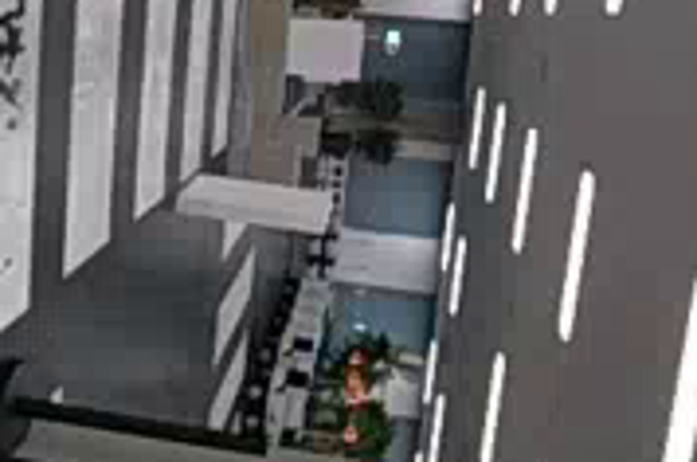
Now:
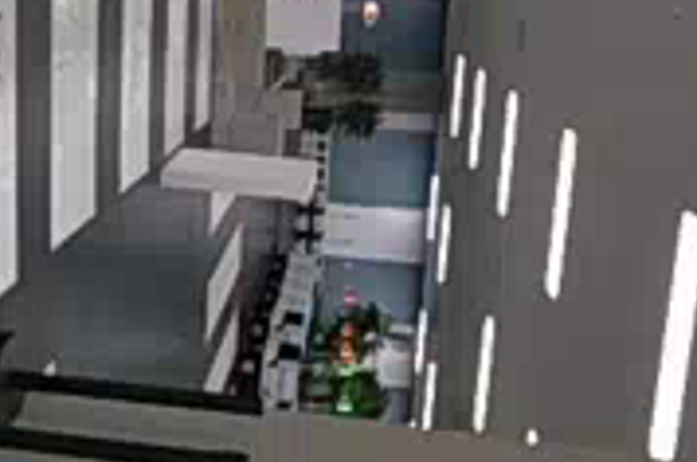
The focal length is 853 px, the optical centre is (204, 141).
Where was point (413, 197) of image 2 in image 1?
[428, 226]
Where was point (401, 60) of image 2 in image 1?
[422, 89]
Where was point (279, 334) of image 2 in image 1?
[288, 361]
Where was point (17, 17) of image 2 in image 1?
[41, 49]
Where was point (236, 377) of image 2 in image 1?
[242, 403]
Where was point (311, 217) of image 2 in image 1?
[324, 242]
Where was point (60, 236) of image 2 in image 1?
[73, 264]
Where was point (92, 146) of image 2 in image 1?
[108, 176]
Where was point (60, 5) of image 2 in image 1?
[84, 36]
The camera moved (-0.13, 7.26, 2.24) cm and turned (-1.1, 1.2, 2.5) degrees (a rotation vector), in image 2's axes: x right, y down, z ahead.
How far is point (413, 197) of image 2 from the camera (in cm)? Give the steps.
Match in image 1: (428, 226)
Lens distortion: small
Without the rotation = (428, 226) rotated by (1.1, -1.2, -2.5) degrees = (412, 200)
Parallax in y = 200 - 197 = 3 px, too small to triangulate
Estimated depth: about 1324.0 cm
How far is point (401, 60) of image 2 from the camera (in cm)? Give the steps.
Match in image 1: (422, 89)
Lens distortion: small
Without the rotation = (422, 89) rotated by (1.1, -1.2, -2.5) degrees = (401, 64)
Parallax in y = 64 - 60 = 4 px, too small to triangulate
Estimated depth: about 1309.0 cm
